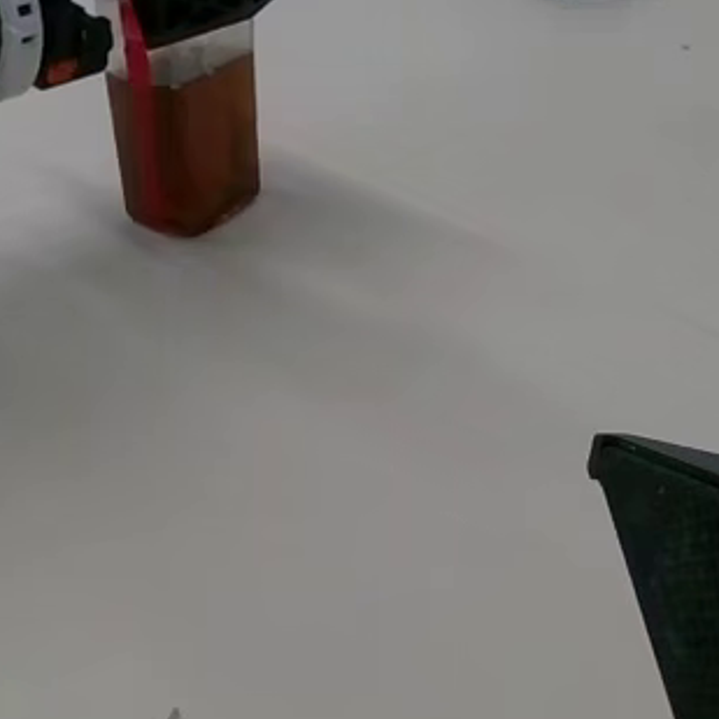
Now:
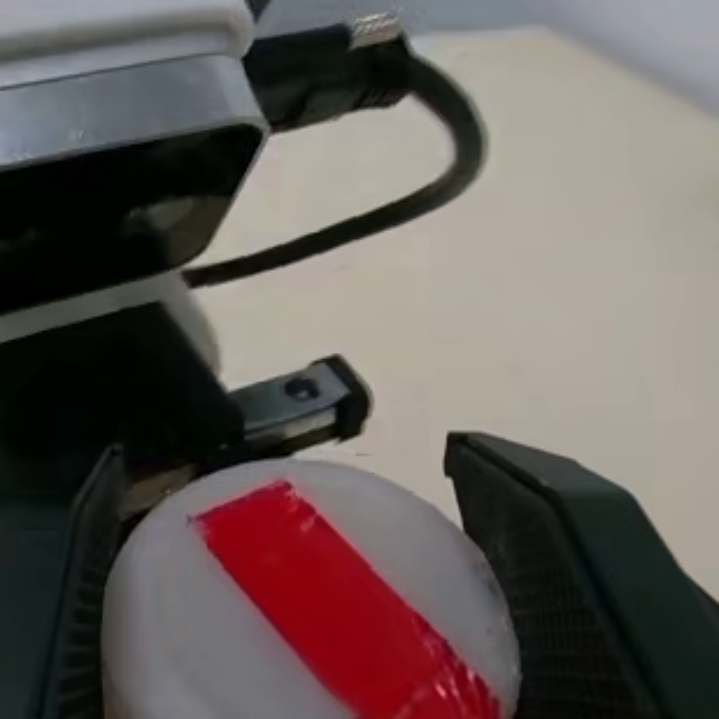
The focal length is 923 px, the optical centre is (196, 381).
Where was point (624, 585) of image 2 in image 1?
on the gripper
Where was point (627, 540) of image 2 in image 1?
on the gripper
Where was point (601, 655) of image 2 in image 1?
on the gripper
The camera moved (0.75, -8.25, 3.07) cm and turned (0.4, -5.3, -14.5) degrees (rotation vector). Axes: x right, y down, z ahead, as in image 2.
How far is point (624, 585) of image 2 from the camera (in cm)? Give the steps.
Match in image 1: it moves with the camera, so can't triangulate
Depth by eye ≈ 7.0 cm
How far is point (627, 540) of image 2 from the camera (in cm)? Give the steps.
Match in image 1: it moves with the camera, so can't triangulate
Depth by eye ≈ 7.4 cm
